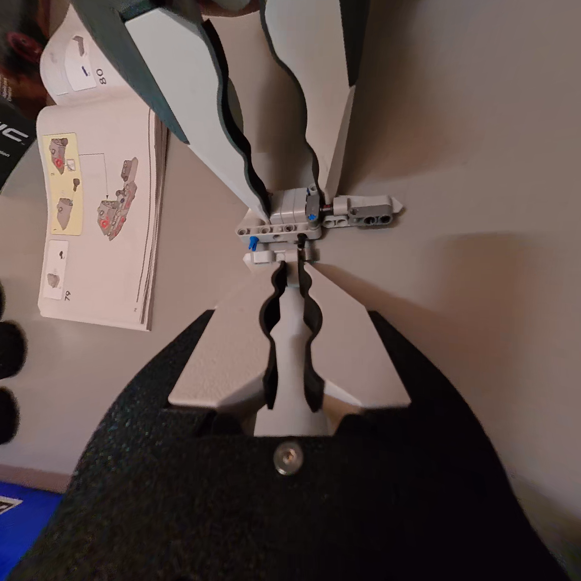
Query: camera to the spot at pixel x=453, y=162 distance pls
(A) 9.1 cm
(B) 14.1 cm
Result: B
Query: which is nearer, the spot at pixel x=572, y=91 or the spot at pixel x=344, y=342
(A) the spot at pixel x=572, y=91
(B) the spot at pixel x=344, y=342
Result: B
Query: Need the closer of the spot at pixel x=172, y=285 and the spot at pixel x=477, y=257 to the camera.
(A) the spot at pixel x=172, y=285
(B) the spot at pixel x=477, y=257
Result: B
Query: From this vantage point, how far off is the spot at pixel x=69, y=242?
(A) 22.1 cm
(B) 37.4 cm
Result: A
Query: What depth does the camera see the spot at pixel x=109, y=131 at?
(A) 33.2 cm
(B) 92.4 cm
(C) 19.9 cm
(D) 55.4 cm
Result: C
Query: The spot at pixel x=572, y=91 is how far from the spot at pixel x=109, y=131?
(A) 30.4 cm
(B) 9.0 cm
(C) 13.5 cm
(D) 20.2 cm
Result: A
